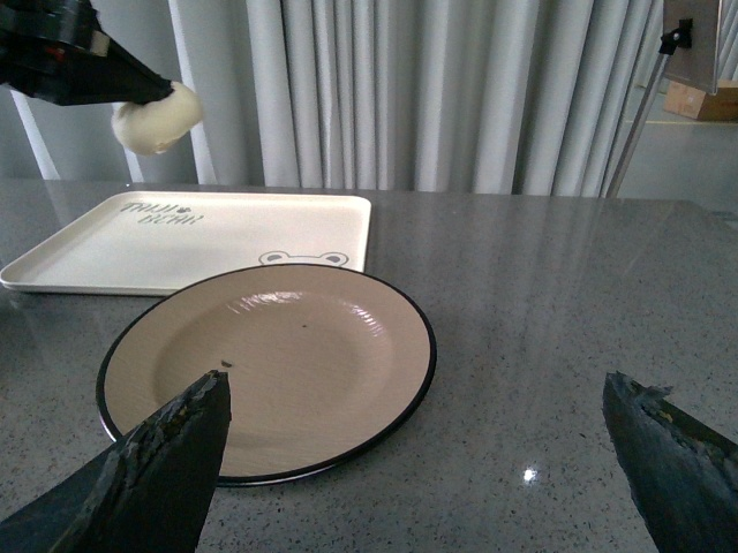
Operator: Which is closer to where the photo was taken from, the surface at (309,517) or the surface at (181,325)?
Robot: Pretty sure it's the surface at (309,517).
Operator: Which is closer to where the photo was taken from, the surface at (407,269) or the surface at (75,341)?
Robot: Pretty sure it's the surface at (75,341).
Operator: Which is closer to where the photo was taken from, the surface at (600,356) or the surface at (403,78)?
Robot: Pretty sure it's the surface at (600,356).
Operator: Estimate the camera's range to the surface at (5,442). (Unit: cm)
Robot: I'd estimate 29.5 centimeters.
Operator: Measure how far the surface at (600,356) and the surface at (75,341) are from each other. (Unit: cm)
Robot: Straight line: 44.2 centimeters.
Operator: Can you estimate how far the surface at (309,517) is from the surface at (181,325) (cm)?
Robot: Best guess: 17.3 centimeters.
